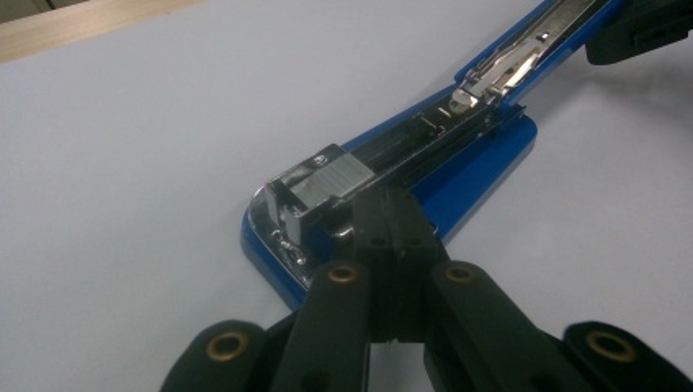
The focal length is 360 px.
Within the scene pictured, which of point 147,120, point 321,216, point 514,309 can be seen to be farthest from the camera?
point 147,120

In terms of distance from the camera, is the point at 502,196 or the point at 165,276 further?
the point at 502,196

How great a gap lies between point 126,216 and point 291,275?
2.90 inches

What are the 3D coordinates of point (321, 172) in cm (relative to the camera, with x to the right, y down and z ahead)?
(-0.8, -0.7, 10.6)

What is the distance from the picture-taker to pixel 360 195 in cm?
9.4

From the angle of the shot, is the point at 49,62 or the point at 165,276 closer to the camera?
the point at 165,276

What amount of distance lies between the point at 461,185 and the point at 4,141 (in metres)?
0.196

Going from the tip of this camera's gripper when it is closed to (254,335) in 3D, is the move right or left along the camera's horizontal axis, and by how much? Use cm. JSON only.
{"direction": "left", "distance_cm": 2.5}

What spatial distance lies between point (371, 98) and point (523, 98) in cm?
8.2

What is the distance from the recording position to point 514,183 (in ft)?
0.499

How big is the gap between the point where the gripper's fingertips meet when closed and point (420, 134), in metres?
0.035

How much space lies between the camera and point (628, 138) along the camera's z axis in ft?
0.570

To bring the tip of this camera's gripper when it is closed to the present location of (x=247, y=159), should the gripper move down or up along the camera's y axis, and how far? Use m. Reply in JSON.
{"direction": "up", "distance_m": 0.024}

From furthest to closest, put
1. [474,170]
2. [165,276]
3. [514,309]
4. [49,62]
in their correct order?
1. [49,62]
2. [474,170]
3. [165,276]
4. [514,309]

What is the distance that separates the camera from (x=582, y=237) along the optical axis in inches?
5.39

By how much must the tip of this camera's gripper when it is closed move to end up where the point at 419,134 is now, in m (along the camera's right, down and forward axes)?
(0.016, -0.029, 0.010)

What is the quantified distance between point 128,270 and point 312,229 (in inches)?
2.90

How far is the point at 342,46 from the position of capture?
212 millimetres

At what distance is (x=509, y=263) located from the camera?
0.129 metres

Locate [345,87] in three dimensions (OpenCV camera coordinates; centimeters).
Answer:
(-0.1, -5.8, 18.8)

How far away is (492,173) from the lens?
143 millimetres

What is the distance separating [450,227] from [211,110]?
124mm

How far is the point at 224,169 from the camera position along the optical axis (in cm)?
15.0

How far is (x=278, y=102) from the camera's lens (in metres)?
0.178

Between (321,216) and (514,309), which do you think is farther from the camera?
(321,216)

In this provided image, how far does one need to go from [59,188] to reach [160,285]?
0.066m

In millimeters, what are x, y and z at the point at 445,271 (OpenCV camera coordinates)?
(20, 15, 71)
